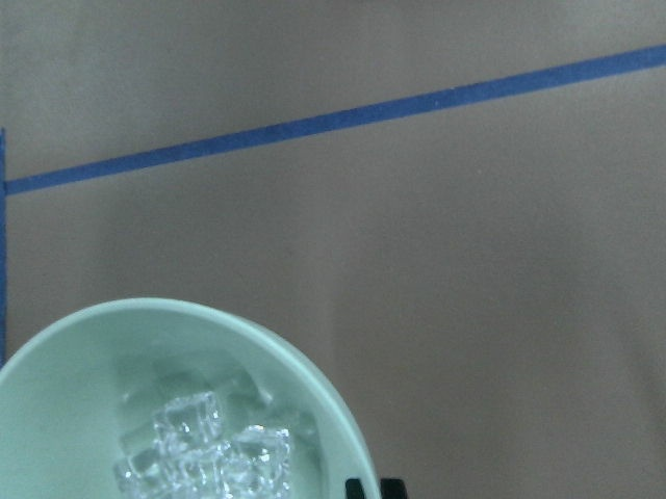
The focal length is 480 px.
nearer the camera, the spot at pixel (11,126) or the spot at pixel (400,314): The spot at pixel (400,314)
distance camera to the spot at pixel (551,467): 8.5 inches
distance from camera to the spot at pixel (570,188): 8.9 inches
